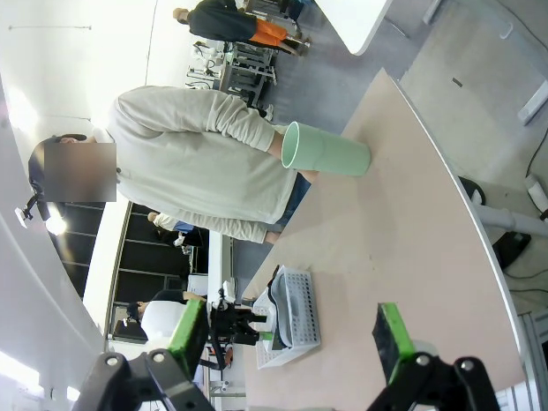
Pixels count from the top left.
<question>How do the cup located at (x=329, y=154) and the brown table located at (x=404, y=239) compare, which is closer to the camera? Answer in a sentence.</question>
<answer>Between the brown table located at (x=404, y=239) and the cup located at (x=329, y=154), the nearer to the camera turns out to be the brown table.</answer>
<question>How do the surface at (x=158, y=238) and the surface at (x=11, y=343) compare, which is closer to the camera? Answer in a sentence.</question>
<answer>Between the surface at (x=11, y=343) and the surface at (x=158, y=238), the nearer to the camera turns out to be the surface at (x=11, y=343).</answer>
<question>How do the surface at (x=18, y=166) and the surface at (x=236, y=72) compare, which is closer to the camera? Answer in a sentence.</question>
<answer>Between the surface at (x=236, y=72) and the surface at (x=18, y=166), the nearer to the camera turns out to be the surface at (x=18, y=166).</answer>
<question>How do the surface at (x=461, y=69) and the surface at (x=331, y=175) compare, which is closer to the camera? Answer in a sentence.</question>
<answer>Between the surface at (x=331, y=175) and the surface at (x=461, y=69), the nearer to the camera turns out to be the surface at (x=331, y=175).</answer>
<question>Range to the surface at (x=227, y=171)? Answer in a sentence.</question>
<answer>From where the picture was taken, the surface at (x=227, y=171) is about 3.1 ft away.</answer>
